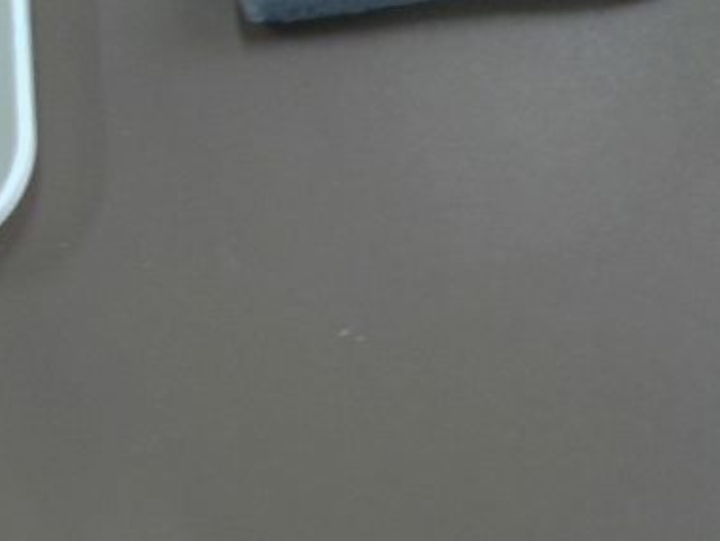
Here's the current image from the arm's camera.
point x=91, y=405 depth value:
25.0 cm
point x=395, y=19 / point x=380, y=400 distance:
11.2 cm
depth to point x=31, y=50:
27.3 cm
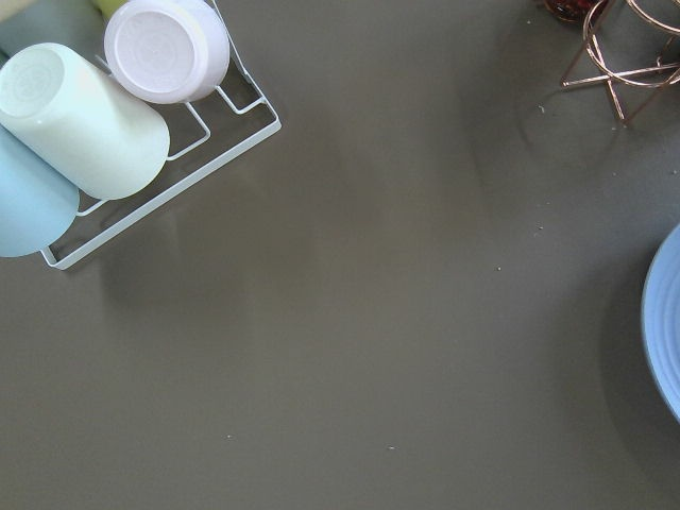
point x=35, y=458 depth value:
38.4 cm
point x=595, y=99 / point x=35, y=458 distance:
54.4 cm
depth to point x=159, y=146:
33.2 cm
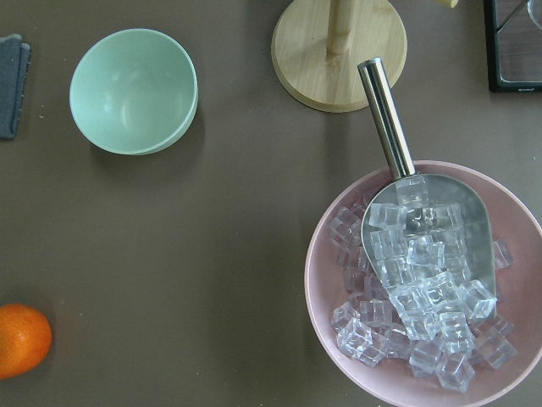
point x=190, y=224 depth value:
43.6 cm
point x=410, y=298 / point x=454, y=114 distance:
22.0 cm
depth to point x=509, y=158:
41.7 cm
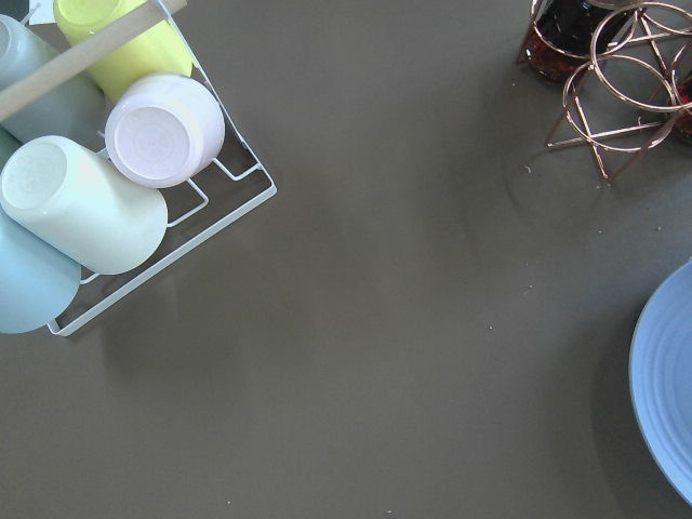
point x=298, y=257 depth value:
43.8 cm
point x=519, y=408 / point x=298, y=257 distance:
21.7 cm
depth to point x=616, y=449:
38.1 cm
